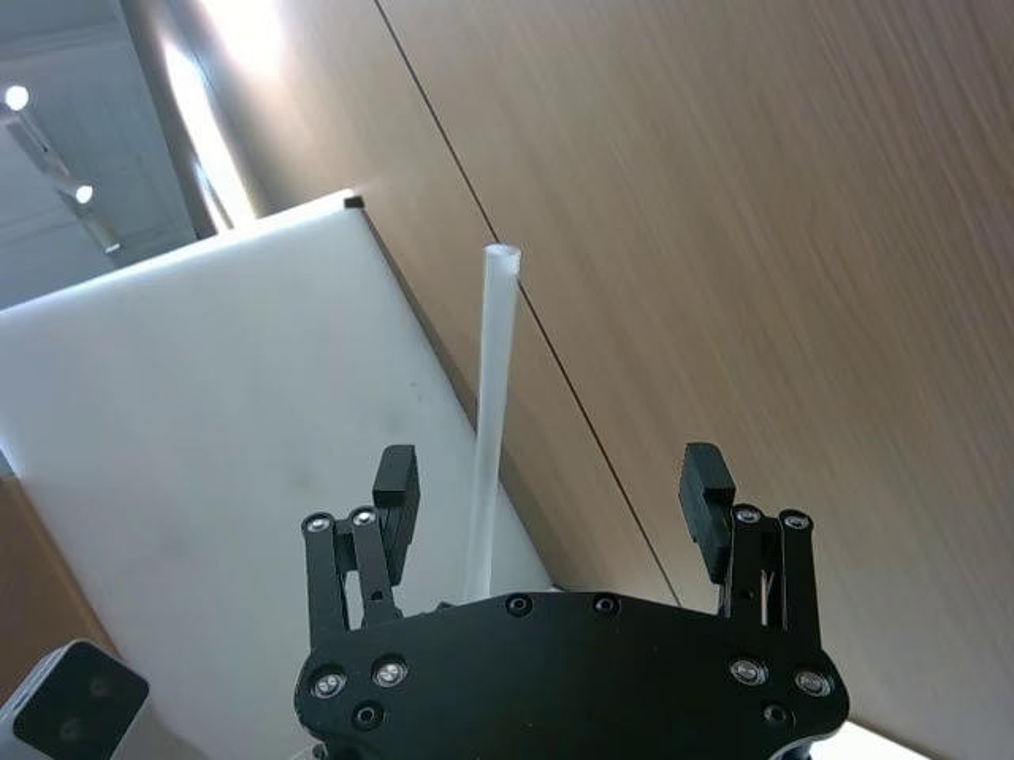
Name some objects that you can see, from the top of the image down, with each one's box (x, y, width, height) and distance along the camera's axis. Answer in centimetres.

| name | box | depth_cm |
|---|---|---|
| track light | [48, 171, 45, 35] | 416.8 |
| whiteboard | [0, 196, 475, 564] | 88.2 |
| track light | [79, 214, 43, 41] | 436.8 |

